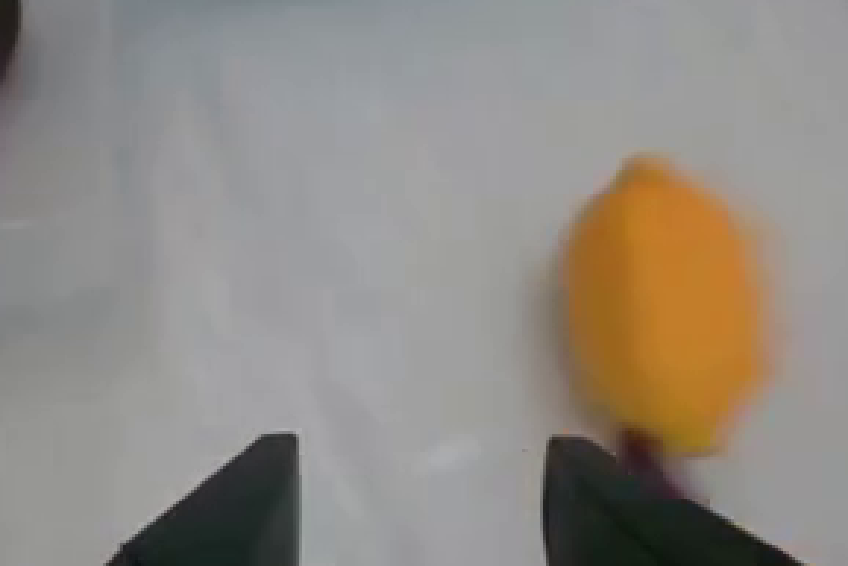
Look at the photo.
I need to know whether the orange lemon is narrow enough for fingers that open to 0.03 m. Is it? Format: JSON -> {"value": false}
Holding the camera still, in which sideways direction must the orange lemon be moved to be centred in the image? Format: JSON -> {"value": "left"}
